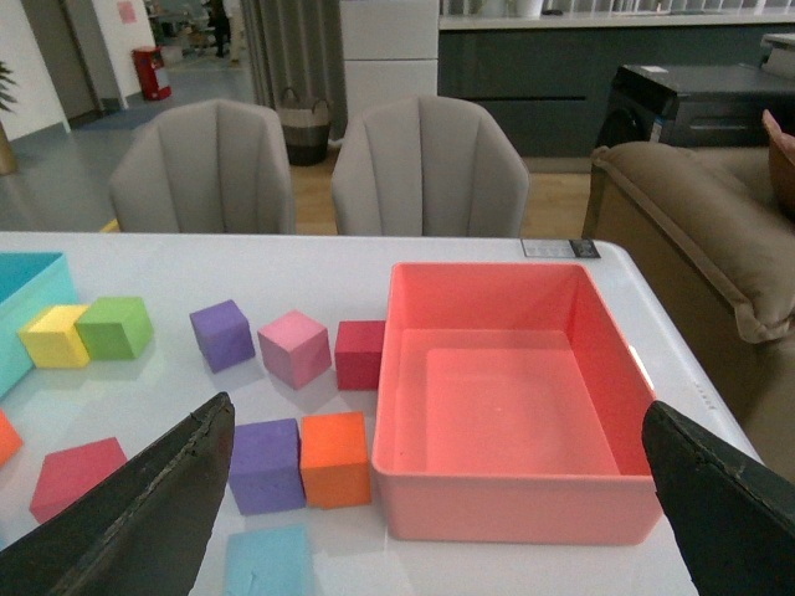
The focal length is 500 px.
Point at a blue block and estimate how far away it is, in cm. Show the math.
Position in the image: (268, 561)
Endpoints: (226, 560), (311, 560)
Span in the image = 311 - 226 = 85 px
True span ≈ 6.1 cm
Distance = focal length × true span / span in the image = 500 × 6.1 / 85 = 35.9 cm
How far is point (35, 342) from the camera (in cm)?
60.8
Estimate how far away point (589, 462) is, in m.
0.498
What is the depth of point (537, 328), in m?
0.680
